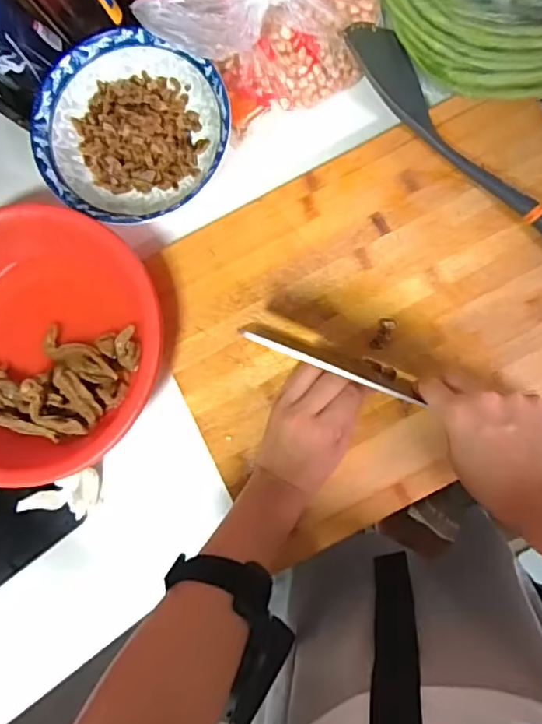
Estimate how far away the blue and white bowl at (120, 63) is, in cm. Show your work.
Opposite edges: (29, 126), (228, 126)
Physical span ≈ 18.4 cm
Span in pixels = 228 - 29 = 199 px
Focal length ≈ 550 px
Depth = focal length * physical span / span in pixels = 550 * 18.4 / 199 = 50.9 cm
